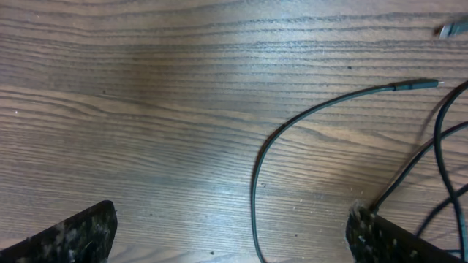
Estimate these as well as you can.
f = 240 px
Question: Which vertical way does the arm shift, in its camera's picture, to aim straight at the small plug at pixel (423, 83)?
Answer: up

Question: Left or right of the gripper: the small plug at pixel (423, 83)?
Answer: right

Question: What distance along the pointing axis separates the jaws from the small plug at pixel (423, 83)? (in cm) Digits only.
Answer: 13.5

